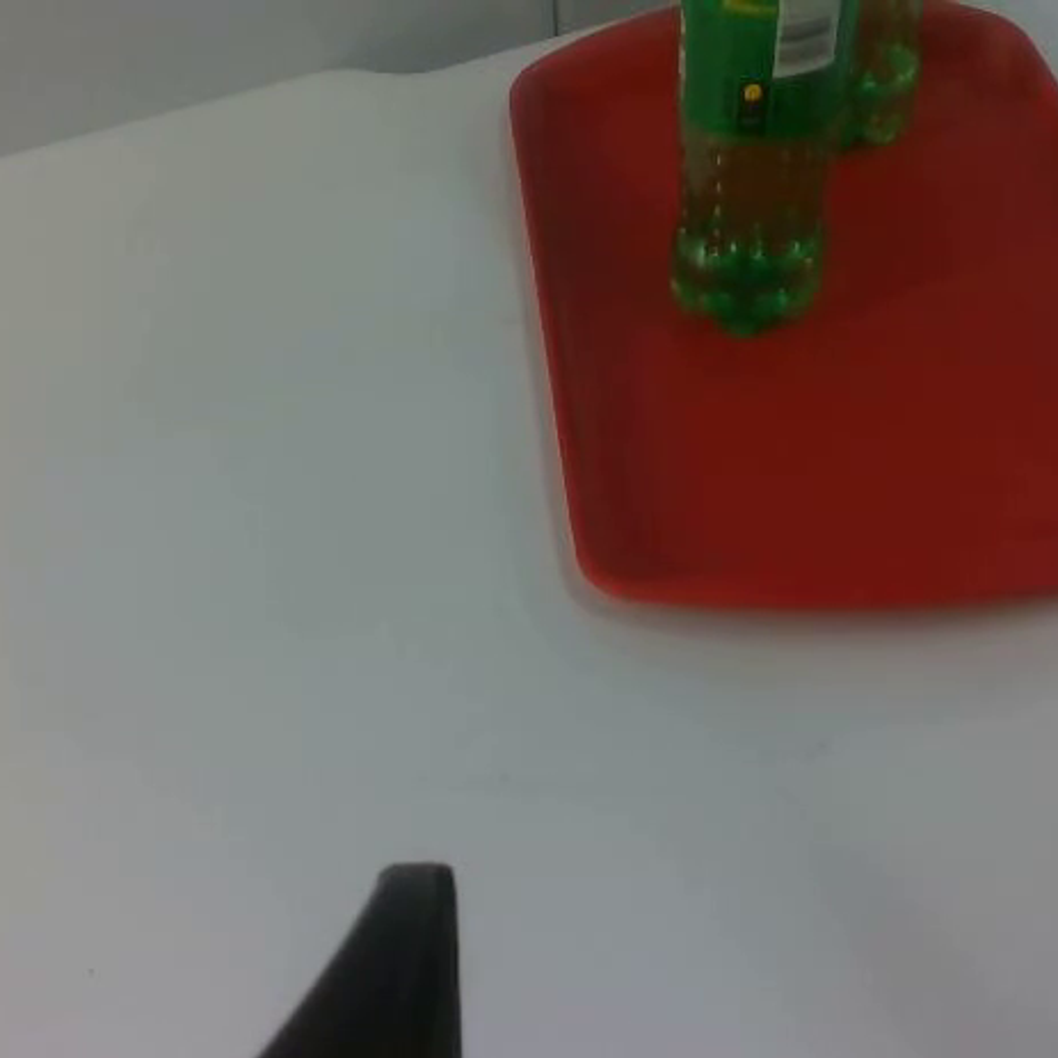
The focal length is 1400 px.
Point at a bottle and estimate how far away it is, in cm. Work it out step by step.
Location: (766, 62)
Edge pixels: (683, 163), (827, 167)
Size in the image = sqrt((827 - 683)**2 + (167 - 163)**2) = 144 px
Real size ~ 5.4 cm
Distance from the camera = focal length * real size / size in the image = 1400 * 5.4 / 144 = 52.5 cm
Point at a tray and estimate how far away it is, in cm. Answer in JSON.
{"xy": [983, 421], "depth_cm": 54.2}
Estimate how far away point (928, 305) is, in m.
0.59
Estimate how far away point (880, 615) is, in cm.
48.8
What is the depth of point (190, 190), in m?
0.68
